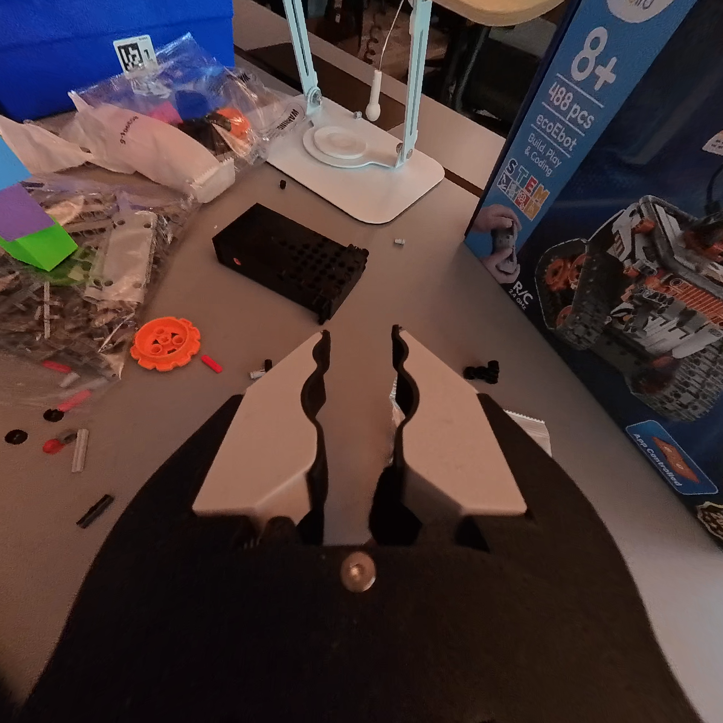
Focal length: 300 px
The camera sees the spot at pixel (101, 517) at a depth of 156mm.
The spot at pixel (401, 472) lies at a distance from the spot at pixel (625, 330) of about 221mm.
Of the spot at pixel (319, 627) and the spot at pixel (401, 472), the camera is closer to the spot at pixel (319, 627).
Along the camera's viewing axis, the spot at pixel (625, 330) is 207mm out.
Measured from the camera, the spot at pixel (333, 155) is 337mm away.
The spot at pixel (197, 147) has a depth from the camera of 258mm.
